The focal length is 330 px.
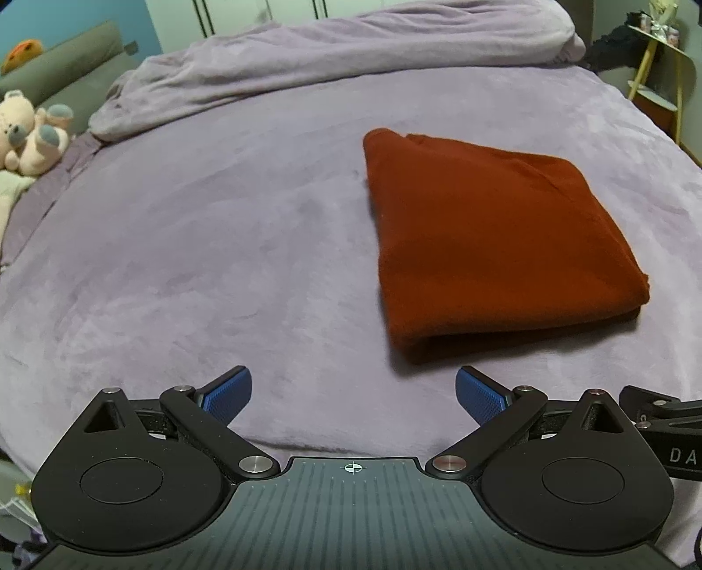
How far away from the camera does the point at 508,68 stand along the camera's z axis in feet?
1.983

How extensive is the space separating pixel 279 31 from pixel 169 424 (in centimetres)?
109.7

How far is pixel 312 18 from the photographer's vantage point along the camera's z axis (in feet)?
5.051

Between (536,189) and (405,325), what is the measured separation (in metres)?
0.184

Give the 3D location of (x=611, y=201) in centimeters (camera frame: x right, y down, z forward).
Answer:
(31.2, -10.7, 29.2)

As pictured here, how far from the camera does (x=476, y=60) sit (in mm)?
604

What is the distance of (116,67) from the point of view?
41.56 inches

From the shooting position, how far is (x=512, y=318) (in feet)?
0.638

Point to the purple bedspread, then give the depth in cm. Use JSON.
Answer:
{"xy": [198, 246], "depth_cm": 34.6}

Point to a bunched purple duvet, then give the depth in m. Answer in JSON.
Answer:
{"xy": [334, 66], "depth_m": 0.635}

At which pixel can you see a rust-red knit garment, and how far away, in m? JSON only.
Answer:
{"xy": [492, 237], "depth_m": 0.222}

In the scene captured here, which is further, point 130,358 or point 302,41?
point 302,41

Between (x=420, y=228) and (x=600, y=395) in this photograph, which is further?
(x=420, y=228)

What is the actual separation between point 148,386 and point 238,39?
1.037m

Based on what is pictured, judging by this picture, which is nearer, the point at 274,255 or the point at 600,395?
the point at 600,395

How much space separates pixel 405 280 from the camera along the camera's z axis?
0.719 ft

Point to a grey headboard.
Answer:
(66, 66)

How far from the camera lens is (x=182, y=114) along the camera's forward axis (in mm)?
703

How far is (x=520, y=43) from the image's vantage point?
1.862 feet

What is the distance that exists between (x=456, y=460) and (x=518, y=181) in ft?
0.903

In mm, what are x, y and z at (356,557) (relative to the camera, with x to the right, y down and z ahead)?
(1, 42, 39)
